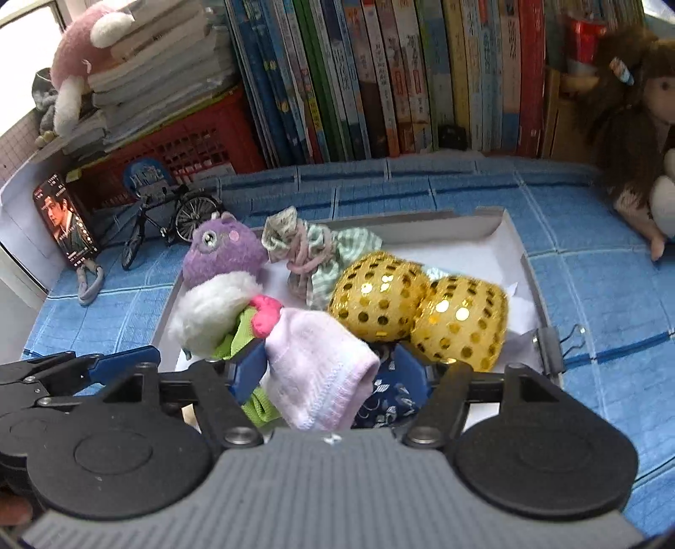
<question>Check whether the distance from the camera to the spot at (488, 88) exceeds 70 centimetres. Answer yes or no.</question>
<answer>No</answer>
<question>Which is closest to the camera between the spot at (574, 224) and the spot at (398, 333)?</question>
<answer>The spot at (398, 333)</answer>
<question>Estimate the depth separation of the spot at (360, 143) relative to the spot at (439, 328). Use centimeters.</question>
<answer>22.6 centimetres</answer>
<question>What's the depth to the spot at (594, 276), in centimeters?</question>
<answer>21.2 centimetres</answer>
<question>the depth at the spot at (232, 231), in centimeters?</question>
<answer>26.5 centimetres</answer>
